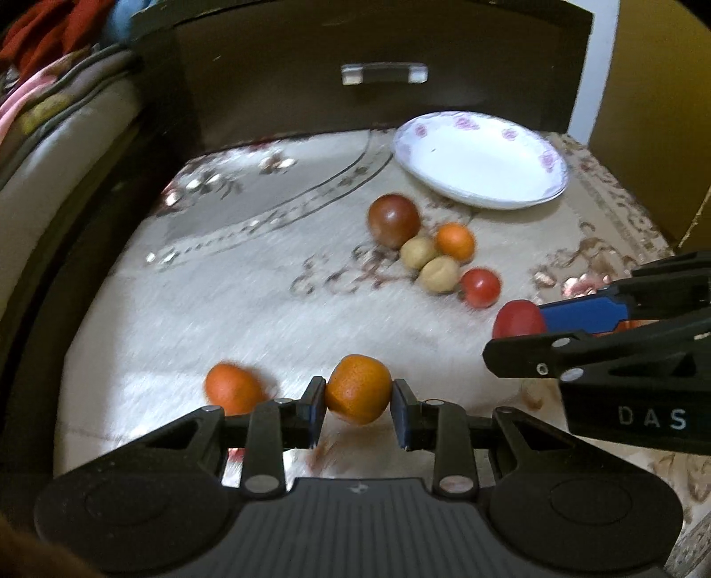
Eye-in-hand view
Please tell me the depth of the patterned tabletop at (186, 311) as seen from the camera.
=> 22.6 centimeters
Tell me how far it is between the spot at pixel (127, 461) and the patterned tabletop at (186, 311).
=> 19.1 centimeters
Which has the lower depth value, the orange at (357, 388) or the spot at pixel (156, 256)?
=> the orange at (357, 388)
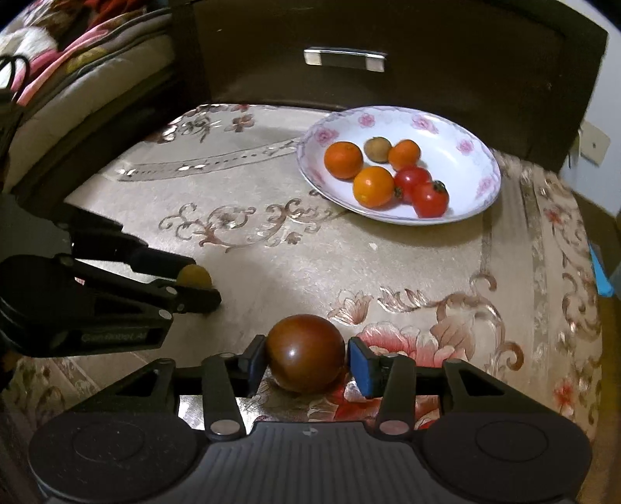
Please tell me the depth of the spot at pixel (454, 275) as seen from the camera.
=> 18.9 centimeters
Tell me how far it is between the spot at pixel (267, 221) and the large dark red-brown fruit at (306, 352).
=> 14.4 centimeters
Which has the lower depth value, the spot at pixel (267, 221) or the large dark red-brown fruit at (306, 352)?
=> the large dark red-brown fruit at (306, 352)
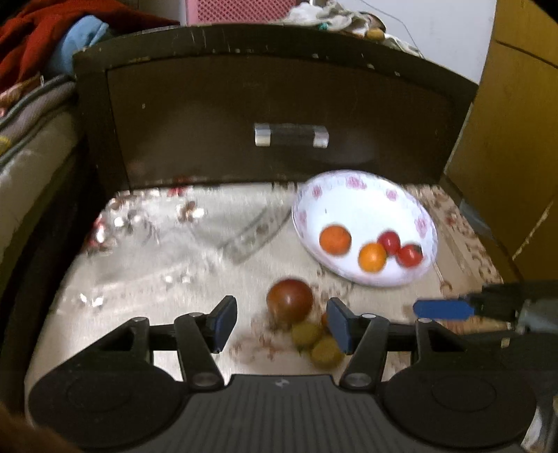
Please tell me the depth of the spot at pixel (100, 352) as seen from the camera.
=> 6.2 centimeters
Tell me how far it is between the dark red tomato at (289, 300) and the spot at pixel (346, 158).
=> 22.5 centimeters
Which has the lower depth value, the spot at pixel (228, 289) or the spot at pixel (346, 158)?
=> the spot at pixel (228, 289)
